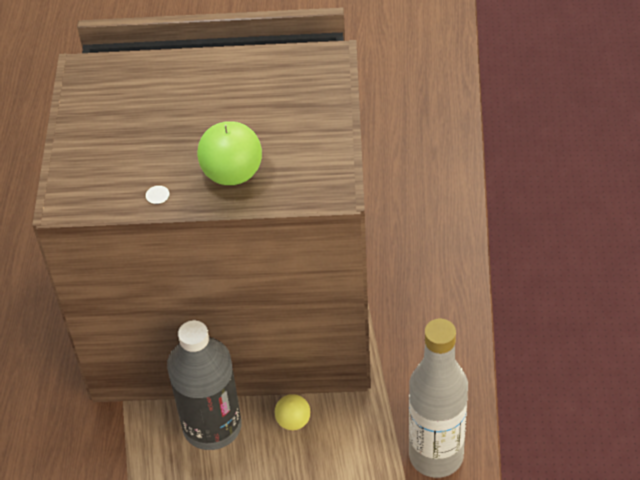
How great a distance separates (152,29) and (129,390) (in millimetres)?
409

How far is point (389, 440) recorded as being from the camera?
1.507 metres

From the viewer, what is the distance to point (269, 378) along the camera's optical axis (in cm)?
152.7

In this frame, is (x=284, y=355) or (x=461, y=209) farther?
(x=461, y=209)

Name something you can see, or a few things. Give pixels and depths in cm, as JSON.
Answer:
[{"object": "ball", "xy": [292, 412], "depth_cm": 149.4}, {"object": "bottle", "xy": [437, 404], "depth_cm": 136.6}]

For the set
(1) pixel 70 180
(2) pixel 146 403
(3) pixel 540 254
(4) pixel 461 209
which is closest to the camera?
(1) pixel 70 180

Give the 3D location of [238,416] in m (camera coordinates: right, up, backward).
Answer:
(-0.091, -0.196, -1.506)

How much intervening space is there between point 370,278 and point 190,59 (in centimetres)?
36.9

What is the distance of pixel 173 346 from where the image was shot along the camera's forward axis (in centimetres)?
147.6

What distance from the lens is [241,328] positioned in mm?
1452

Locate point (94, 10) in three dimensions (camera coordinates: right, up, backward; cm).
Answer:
(-33.2, 33.8, -199.8)

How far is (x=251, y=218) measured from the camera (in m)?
1.313

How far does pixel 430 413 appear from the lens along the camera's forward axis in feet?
4.521

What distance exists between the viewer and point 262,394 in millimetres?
1552

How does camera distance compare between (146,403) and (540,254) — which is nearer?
(146,403)

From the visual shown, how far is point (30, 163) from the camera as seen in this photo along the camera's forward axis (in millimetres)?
1806

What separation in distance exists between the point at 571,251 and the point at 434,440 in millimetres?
1221

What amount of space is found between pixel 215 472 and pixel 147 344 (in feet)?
0.528
